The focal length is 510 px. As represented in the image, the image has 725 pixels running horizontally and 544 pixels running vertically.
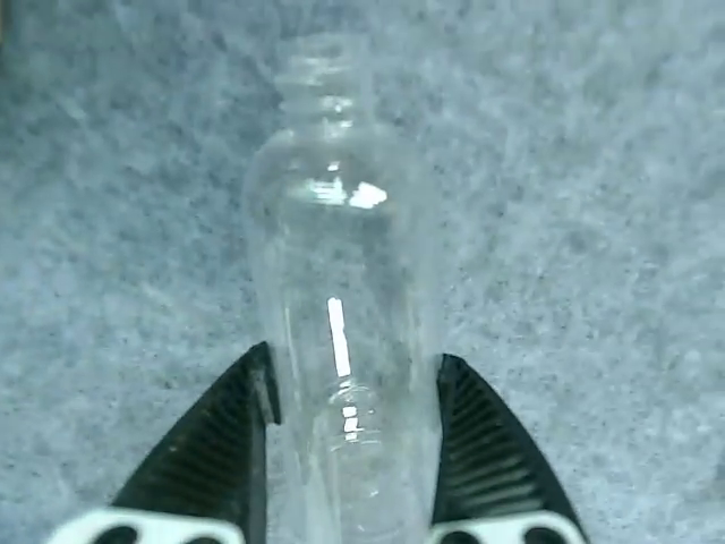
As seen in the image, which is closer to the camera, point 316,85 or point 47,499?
point 316,85

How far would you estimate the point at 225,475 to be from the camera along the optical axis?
86 millimetres

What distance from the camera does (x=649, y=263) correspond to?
13.1 centimetres

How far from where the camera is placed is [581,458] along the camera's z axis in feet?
0.50

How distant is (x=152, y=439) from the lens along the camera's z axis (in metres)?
0.15

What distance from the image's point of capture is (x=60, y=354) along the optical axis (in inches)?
5.57

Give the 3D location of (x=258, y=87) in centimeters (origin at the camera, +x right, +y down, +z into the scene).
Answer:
(-2.6, -4.2, 11.6)

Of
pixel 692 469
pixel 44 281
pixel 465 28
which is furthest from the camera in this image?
pixel 692 469

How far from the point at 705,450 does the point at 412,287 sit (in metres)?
0.10

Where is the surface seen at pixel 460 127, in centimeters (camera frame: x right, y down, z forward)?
(2.0, -3.3, 11.8)

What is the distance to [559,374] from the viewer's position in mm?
143

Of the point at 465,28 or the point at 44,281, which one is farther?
the point at 44,281

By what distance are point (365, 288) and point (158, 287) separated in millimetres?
55

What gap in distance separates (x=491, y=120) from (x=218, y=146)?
0.06 meters

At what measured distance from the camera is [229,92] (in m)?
0.12

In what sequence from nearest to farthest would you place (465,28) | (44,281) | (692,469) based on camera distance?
(465,28) → (44,281) → (692,469)

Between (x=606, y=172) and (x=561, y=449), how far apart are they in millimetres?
82

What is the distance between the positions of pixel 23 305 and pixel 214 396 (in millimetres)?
73

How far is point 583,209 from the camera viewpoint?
12.5 centimetres

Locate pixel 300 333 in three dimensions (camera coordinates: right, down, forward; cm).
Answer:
(-1.9, 1.6, 12.9)

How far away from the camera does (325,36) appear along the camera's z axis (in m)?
0.11

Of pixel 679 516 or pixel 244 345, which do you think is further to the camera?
pixel 679 516
